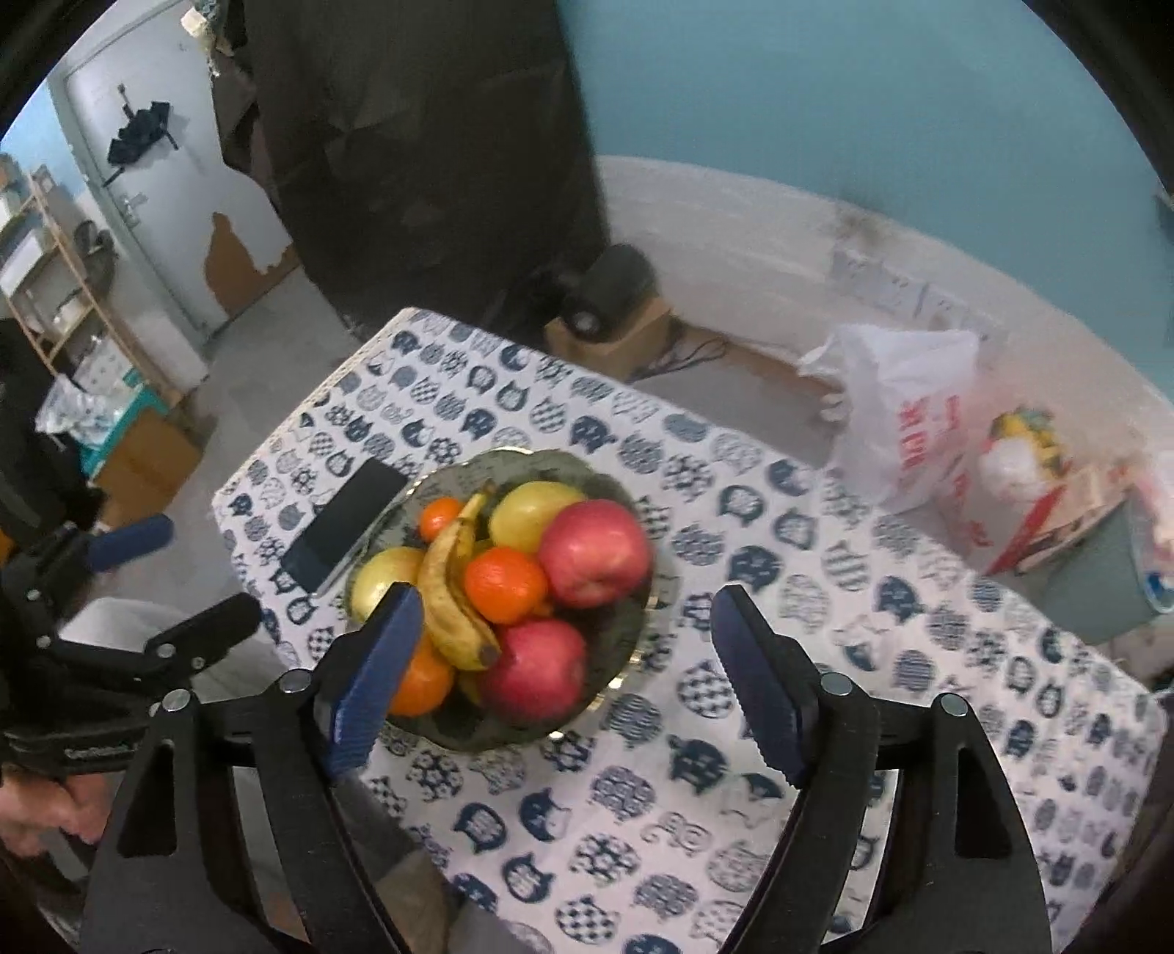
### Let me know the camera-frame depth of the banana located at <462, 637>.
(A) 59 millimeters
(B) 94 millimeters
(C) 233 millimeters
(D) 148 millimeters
C

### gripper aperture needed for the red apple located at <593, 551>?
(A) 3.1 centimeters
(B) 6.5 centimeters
B

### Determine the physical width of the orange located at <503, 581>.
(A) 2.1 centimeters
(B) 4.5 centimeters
B

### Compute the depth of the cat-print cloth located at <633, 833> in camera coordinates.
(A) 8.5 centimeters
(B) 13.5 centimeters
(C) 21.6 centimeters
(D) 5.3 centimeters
C

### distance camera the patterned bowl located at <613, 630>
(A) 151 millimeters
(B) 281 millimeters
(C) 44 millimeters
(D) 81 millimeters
B

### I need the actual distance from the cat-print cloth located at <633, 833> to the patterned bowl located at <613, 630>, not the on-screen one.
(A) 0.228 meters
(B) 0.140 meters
B

